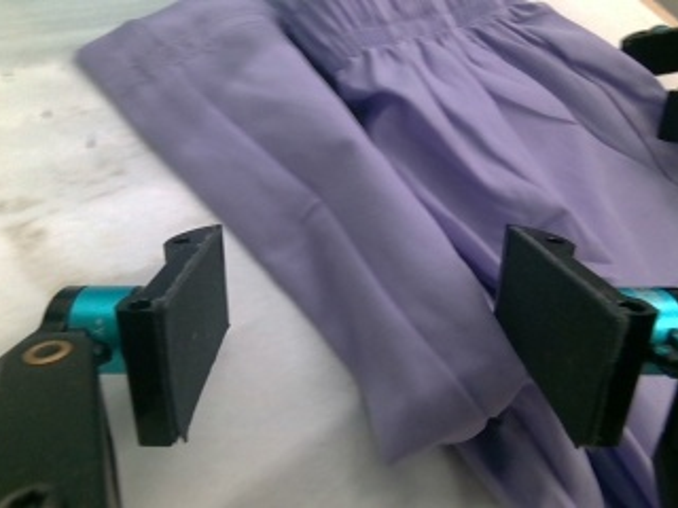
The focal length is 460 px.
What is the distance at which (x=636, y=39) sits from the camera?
0.790 feet

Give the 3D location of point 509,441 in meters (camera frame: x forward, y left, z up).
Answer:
(0.100, -0.036, -0.040)

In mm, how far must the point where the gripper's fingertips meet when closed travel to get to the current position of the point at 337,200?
21

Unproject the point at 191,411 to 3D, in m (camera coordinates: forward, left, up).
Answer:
(0.076, 0.025, -0.027)

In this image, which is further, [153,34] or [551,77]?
[551,77]

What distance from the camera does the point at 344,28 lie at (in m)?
0.147

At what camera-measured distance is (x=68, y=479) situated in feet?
0.143

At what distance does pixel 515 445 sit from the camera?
9.9cm

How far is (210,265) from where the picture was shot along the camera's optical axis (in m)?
0.085

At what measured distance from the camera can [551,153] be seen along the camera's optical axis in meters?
0.177

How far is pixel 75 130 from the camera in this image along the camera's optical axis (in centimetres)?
11.8

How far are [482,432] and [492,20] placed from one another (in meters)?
0.171

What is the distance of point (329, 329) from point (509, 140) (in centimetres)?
7.9

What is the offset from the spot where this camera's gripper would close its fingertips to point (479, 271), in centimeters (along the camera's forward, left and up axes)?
(0.3, -2.9, 0.2)

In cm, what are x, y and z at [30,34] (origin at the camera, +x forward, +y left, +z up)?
(12.9, 9.0, 6.4)

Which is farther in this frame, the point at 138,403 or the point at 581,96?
the point at 581,96

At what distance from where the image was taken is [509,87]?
0.181 meters

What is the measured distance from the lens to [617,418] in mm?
74

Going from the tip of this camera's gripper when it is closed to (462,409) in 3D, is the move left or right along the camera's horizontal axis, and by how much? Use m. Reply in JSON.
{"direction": "right", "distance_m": 0.019}

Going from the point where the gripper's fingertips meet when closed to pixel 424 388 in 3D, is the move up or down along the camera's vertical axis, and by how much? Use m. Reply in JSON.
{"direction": "down", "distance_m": 0.024}

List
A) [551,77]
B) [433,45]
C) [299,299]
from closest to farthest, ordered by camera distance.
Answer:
[299,299] < [433,45] < [551,77]

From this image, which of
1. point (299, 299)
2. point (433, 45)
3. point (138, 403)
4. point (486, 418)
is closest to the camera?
point (138, 403)

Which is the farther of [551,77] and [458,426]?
[551,77]

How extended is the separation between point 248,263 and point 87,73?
0.246 ft

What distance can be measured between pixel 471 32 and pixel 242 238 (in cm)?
13.4

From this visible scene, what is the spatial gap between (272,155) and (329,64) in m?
0.041

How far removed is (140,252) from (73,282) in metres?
0.016
